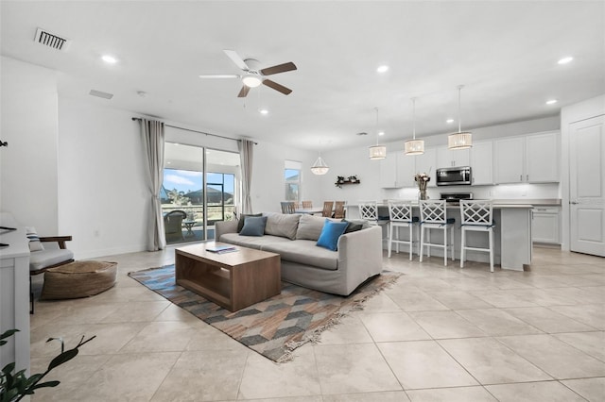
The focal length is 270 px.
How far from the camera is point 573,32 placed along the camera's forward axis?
277 cm

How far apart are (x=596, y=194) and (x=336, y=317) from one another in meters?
5.47

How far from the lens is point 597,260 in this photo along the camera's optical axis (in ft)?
14.3

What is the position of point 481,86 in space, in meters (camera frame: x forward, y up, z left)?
(4.07, 1.75, -2.73)

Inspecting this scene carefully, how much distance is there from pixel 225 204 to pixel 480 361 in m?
6.21

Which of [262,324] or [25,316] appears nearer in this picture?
[25,316]

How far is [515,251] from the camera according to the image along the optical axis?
12.8 feet

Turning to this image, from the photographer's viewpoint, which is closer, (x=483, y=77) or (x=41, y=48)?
(x=41, y=48)

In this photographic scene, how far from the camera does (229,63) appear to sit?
3330 mm

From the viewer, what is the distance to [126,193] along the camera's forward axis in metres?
5.17

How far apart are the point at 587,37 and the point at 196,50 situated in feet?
13.9

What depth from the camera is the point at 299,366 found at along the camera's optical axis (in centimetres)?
175

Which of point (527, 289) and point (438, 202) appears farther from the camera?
point (438, 202)

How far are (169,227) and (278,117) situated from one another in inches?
137

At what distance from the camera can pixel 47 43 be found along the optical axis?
2904 mm

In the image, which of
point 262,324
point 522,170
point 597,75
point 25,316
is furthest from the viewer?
point 522,170

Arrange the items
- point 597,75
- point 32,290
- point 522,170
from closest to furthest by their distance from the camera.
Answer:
point 32,290 → point 597,75 → point 522,170

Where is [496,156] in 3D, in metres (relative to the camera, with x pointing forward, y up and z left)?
(6.21, 1.04, -4.51)

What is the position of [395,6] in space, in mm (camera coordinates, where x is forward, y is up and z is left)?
(2367, 1727, -824)

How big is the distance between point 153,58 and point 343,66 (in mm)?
2321

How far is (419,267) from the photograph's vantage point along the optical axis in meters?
4.12

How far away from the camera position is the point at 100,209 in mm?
4852

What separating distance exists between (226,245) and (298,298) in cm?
126
